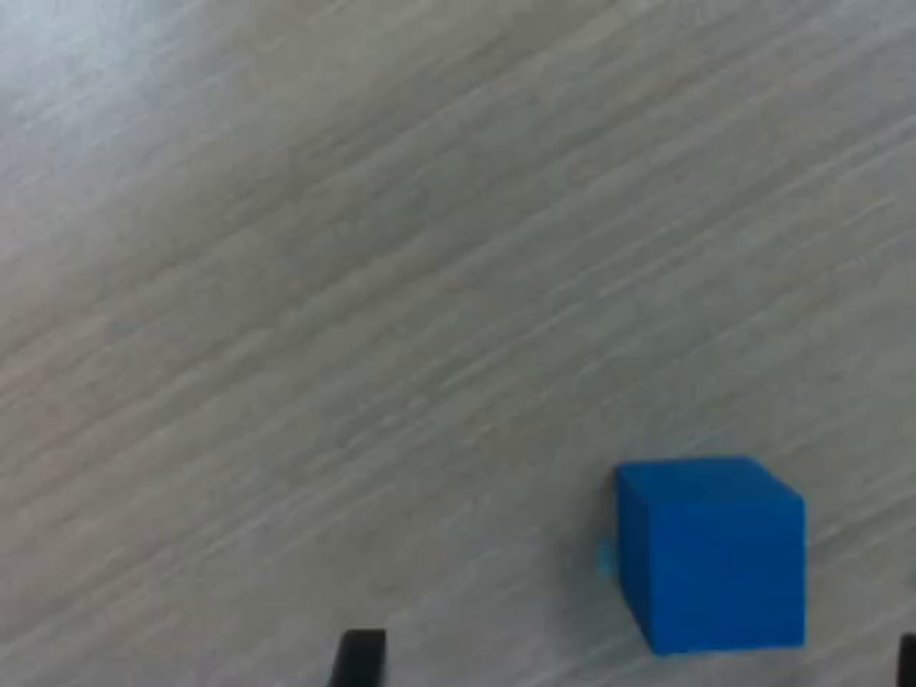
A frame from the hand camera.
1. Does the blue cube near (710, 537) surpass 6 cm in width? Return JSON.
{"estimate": false}
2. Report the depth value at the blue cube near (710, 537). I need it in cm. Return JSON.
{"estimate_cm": 14.1}
